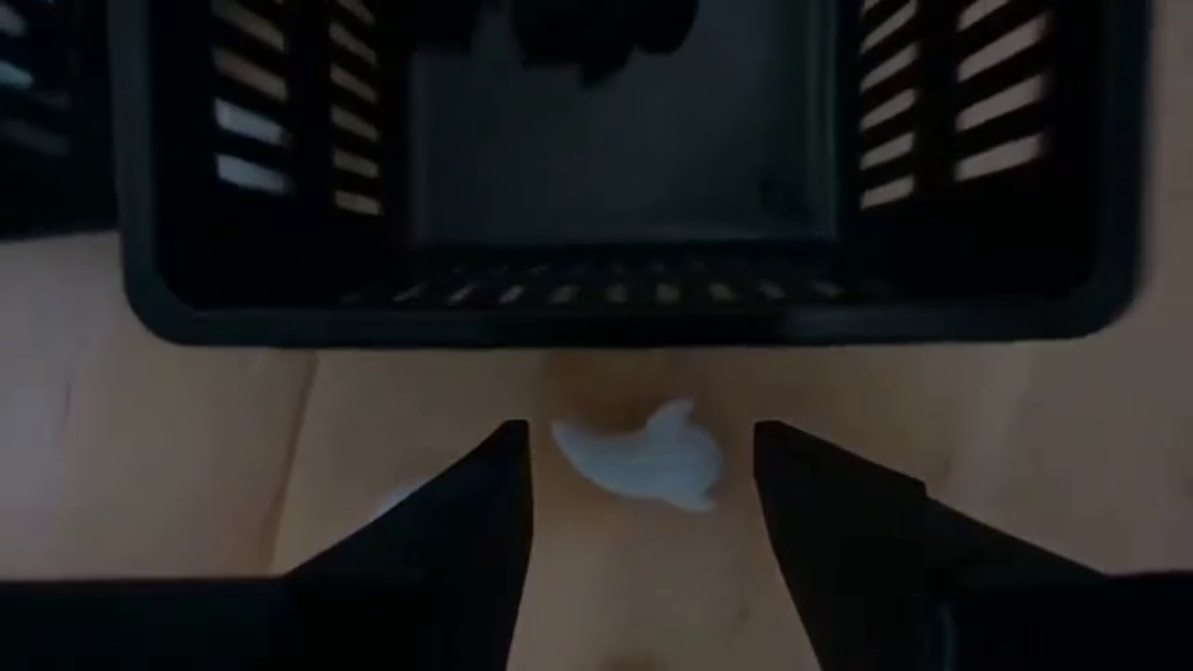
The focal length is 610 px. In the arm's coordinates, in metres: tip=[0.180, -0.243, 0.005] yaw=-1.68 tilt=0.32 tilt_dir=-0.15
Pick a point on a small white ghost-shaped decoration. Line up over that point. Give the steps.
Small white ghost-shaped decoration: at (657, 463)
Where the gripper would land: (650, 433)
Error right in the picture: about 0.001 m
Error up in the picture: about -0.006 m
Picture right, in the arm's axes = (cos(yaw), sin(yaw)) = (cos(-1.68), sin(-1.68)) = (-0.109, -0.994)
Picture up, in the arm's axes = (-sin(yaw), cos(yaw)) = (0.994, -0.109)
Move = error right * picture right + error up * picture up = 0.001 * (-0.109, -0.994) + (-0.006) * (0.994, -0.109) = (-0.006, 0.000) m
New position = tip + move = (0.180, -0.243) + (-0.006, 0.000) = (0.174, -0.243) m
Length of the move = sqrt((-0.006)^2 + 0.000^2) = 0.006 m
Lined up before the move (within 0.02 m)? 0.006 < 0.02, so yes
